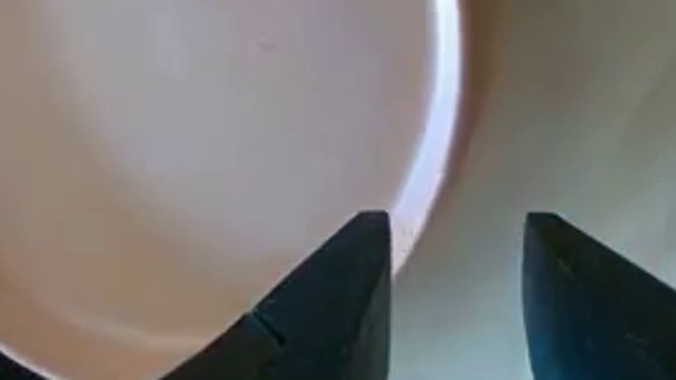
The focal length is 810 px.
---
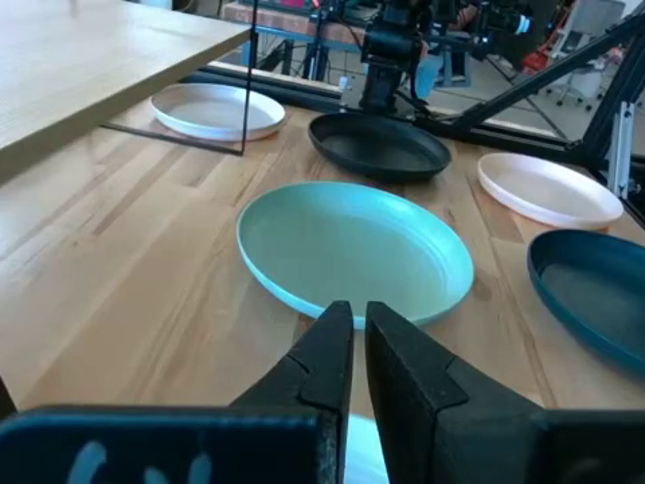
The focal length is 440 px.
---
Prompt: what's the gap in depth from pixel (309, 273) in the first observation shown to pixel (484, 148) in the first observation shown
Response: 9.9 cm

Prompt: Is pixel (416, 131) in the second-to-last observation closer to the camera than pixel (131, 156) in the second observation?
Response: yep

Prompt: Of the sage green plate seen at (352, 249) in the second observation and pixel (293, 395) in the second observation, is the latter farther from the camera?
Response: nope

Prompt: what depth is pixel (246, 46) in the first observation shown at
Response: 20.3 cm

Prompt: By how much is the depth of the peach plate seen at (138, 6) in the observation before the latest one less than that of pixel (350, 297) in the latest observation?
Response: 12.0 cm

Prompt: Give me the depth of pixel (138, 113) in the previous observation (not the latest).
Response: 22.1 cm

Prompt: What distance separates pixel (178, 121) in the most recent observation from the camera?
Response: 54.5 cm

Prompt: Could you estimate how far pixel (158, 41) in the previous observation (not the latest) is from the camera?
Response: 21.3 cm

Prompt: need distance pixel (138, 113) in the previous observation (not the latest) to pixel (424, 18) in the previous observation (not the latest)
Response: 8.5 cm

